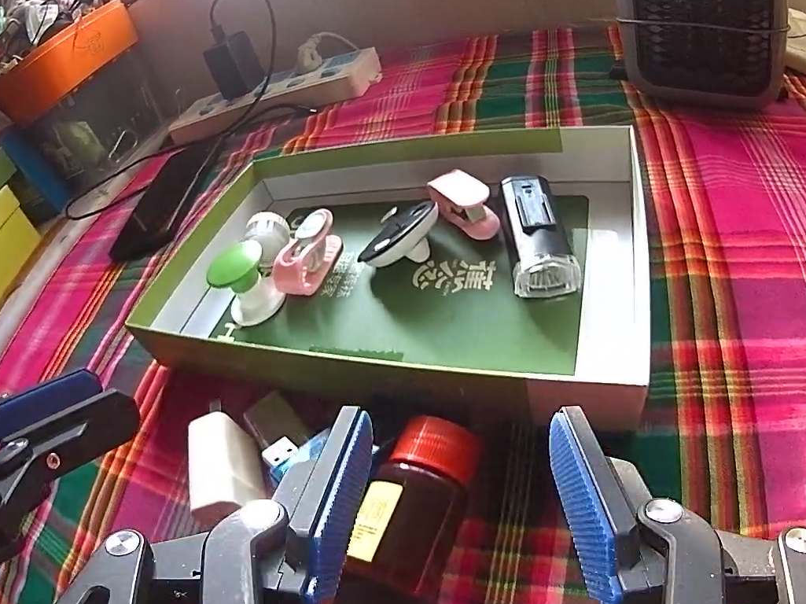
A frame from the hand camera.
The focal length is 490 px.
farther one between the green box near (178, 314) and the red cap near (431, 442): The green box.
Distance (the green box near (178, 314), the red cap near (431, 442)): 18 cm.
